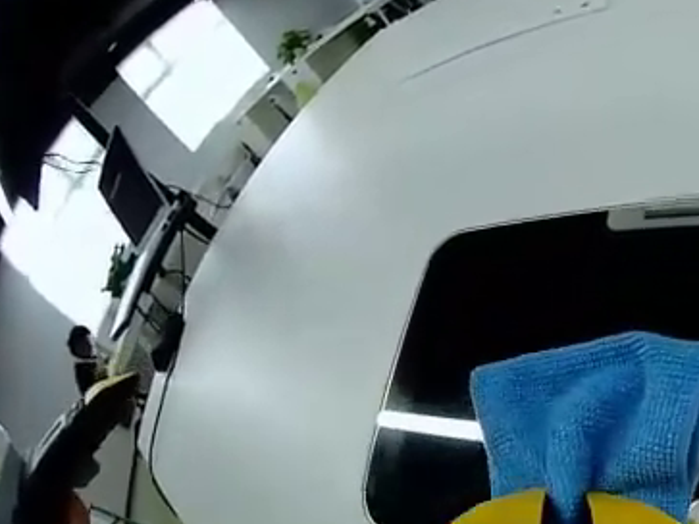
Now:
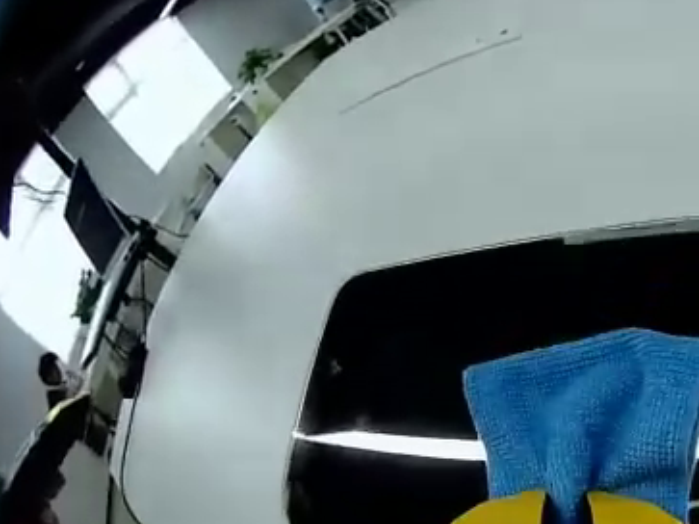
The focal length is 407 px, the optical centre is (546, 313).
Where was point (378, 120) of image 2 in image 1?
[448, 86]
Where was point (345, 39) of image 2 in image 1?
[387, 21]
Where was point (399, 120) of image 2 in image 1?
[474, 86]
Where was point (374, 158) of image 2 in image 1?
[449, 123]
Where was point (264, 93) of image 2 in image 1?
[304, 73]
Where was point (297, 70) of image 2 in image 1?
[338, 51]
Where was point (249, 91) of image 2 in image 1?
[288, 71]
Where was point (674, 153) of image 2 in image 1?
out of view
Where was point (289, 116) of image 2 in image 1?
[339, 88]
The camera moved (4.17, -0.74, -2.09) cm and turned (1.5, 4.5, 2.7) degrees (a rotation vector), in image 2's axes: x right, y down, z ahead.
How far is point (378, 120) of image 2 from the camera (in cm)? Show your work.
Same point in image 1: (448, 86)
Lens distortion: too large to triangulate
Depth by eye ≈ 36.8 cm
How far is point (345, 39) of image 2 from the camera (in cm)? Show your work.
Same point in image 1: (387, 21)
Lens distortion: too large to triangulate
Depth by eye ≈ 308.9 cm
